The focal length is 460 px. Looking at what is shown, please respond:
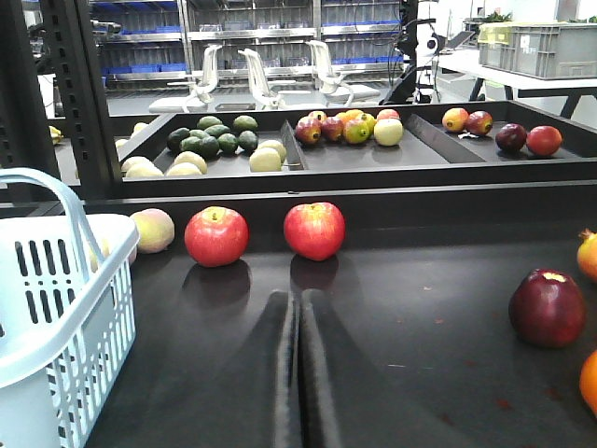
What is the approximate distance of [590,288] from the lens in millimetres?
638

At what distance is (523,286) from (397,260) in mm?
230

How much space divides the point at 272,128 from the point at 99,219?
1125 mm

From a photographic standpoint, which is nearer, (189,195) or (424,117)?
(189,195)

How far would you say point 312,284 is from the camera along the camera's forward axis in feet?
2.23

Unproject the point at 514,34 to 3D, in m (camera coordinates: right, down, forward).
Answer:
(1.077, -0.870, 2.278)

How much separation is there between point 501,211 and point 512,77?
5.535 ft

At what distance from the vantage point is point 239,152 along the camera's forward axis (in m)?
1.37

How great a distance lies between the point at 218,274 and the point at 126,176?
0.38 metres

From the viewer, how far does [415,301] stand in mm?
628

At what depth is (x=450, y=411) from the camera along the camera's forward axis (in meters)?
0.45

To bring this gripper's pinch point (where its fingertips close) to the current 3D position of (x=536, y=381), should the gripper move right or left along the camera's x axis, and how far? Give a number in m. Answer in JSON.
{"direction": "right", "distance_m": 0.249}

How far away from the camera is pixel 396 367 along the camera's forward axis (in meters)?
0.51

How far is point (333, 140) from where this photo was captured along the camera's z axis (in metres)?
1.46

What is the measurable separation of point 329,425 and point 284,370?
0.060 ft

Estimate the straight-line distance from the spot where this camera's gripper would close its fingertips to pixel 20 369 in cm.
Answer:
27.1

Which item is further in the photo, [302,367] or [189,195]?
[189,195]

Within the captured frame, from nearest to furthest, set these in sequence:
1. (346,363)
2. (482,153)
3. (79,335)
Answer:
(346,363) → (79,335) → (482,153)

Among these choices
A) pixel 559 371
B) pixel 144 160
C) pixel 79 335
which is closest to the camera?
pixel 79 335

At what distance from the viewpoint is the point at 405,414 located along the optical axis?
0.221 ft

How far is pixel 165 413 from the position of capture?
0.46m

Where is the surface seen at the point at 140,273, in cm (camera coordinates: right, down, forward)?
(-24.0, 9.8, 72.4)

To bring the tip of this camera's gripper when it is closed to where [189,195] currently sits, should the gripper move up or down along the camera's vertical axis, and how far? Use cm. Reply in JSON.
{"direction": "up", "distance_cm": 6.2}

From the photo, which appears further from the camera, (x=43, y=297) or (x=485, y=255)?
(x=485, y=255)

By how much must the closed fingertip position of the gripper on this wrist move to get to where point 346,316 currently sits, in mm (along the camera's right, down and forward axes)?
(67, 108, 481)

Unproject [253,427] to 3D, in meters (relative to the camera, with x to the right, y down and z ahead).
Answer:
(-0.006, 0.029, 0.062)

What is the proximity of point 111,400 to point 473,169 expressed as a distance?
75.9 centimetres
